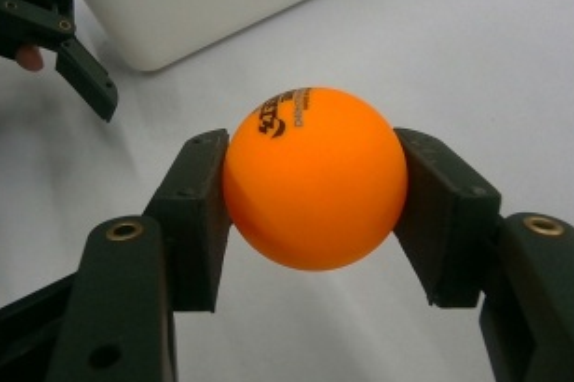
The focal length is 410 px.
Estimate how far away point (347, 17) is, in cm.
27.5
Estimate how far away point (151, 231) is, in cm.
7.3
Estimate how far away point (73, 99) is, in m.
0.272
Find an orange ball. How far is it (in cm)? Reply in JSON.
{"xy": [315, 172], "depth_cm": 8.2}
